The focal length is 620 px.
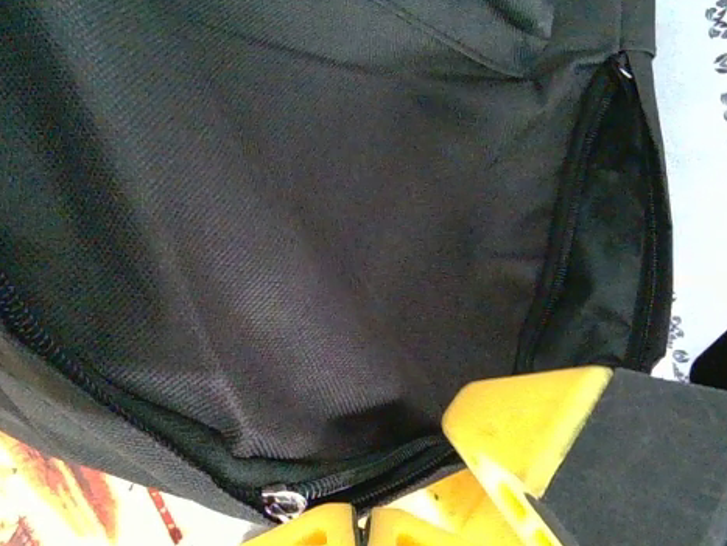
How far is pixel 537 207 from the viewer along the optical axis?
1.053 ft

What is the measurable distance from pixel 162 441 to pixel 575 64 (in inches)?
10.44

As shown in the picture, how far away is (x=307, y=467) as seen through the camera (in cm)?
15.7

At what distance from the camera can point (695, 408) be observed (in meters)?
0.13

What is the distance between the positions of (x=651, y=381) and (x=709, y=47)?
409mm

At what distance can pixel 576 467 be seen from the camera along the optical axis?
0.13 metres

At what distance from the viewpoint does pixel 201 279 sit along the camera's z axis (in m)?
0.15

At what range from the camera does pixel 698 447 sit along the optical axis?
0.410ft

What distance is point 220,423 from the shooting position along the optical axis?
0.481 ft

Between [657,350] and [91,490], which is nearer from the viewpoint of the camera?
[91,490]

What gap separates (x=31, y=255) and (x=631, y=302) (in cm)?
26.1

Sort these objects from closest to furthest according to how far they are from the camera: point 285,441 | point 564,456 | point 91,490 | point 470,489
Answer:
1. point 564,456
2. point 285,441
3. point 470,489
4. point 91,490

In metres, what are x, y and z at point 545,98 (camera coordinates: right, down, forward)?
(0.090, -0.086, 0.311)

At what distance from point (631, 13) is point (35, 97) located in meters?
0.28

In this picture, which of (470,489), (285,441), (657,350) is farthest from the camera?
(657,350)

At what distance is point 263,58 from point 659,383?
15.3 cm

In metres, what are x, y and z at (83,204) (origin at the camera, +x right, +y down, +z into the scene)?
(-0.063, -0.015, 0.138)

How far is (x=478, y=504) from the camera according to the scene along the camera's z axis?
7.51 inches

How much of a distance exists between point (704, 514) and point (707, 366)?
0.11 metres

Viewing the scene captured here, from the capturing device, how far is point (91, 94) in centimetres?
13.6

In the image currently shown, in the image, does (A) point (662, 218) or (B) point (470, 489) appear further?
(A) point (662, 218)

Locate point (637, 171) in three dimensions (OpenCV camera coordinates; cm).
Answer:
(13.5, -5.0, 30.7)

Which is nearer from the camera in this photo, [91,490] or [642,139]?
[91,490]
